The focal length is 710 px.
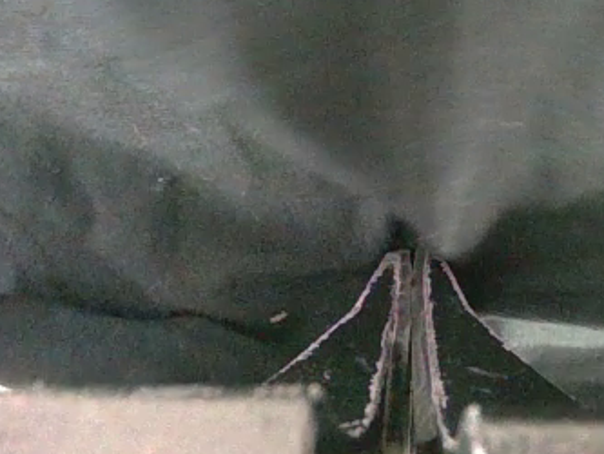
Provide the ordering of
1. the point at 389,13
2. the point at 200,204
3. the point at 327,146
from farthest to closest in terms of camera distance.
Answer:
the point at 200,204 → the point at 327,146 → the point at 389,13

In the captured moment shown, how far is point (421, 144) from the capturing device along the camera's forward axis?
0.425ft

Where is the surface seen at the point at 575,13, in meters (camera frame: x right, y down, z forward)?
(0.041, -0.032, 0.101)

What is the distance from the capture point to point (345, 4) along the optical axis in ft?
0.36

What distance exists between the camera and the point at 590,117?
114 millimetres

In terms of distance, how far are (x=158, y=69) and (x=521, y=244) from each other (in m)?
0.08

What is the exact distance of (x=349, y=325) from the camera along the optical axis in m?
0.10

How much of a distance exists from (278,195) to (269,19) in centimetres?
4.4

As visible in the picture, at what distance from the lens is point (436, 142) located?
0.420ft

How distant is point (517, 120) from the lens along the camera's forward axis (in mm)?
119

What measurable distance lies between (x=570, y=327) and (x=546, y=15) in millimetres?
67

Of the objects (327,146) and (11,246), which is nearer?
(327,146)

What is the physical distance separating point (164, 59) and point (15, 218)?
0.238 ft

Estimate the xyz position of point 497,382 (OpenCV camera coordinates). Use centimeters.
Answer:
(2.2, 1.8, 8.0)

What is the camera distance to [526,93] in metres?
0.11

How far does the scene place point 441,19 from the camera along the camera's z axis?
108mm

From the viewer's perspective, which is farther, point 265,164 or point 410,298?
point 265,164

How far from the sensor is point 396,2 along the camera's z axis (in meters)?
0.11

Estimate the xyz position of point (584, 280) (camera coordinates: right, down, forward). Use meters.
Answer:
(0.060, 0.012, 0.144)

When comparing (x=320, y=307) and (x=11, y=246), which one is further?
(x=11, y=246)

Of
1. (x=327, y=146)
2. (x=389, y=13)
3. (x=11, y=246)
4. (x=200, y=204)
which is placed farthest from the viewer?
(x=11, y=246)

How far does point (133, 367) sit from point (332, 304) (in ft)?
0.17
